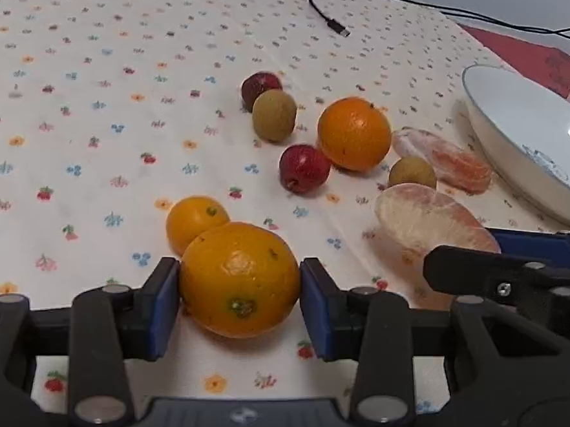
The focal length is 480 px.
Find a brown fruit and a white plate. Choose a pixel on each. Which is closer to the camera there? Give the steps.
Brown fruit: pixel (273, 115), depth ≈ 26.2 cm
White plate: pixel (546, 147), depth ≈ 36.8 cm
Depths: 26.2 < 36.8
Closer: brown fruit
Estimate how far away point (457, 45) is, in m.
0.563
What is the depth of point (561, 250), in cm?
17.6
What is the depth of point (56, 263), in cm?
17.0
